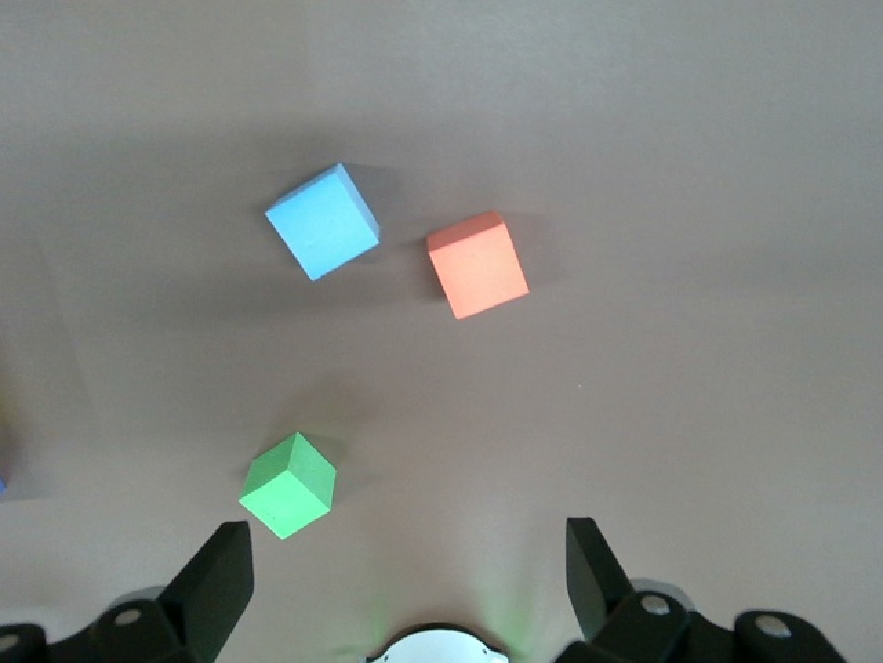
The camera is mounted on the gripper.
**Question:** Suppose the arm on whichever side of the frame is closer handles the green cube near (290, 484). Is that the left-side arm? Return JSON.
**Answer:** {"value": "yes"}

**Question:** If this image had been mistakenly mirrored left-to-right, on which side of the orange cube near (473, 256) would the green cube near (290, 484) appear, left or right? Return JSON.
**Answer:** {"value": "right"}

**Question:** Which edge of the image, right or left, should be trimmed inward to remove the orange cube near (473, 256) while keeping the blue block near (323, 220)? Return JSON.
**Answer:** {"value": "right"}

